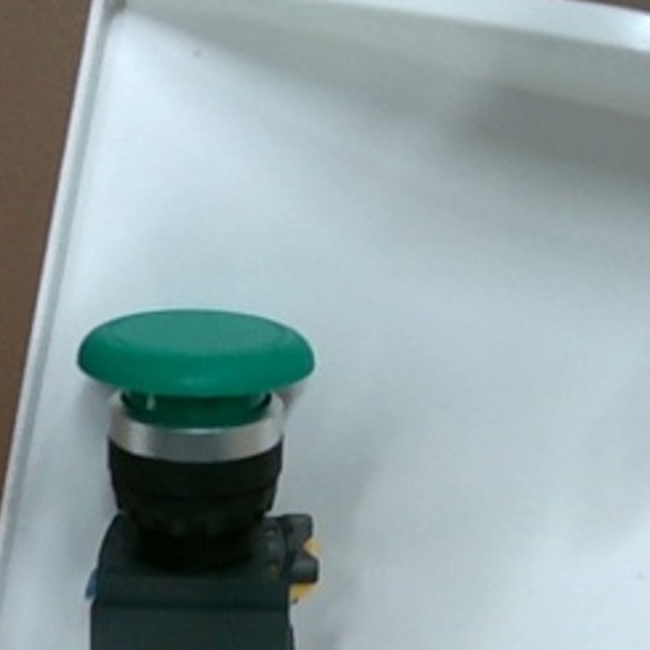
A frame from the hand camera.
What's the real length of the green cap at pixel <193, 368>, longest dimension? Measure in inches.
1.5 in
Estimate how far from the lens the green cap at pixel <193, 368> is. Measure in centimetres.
15.8 cm
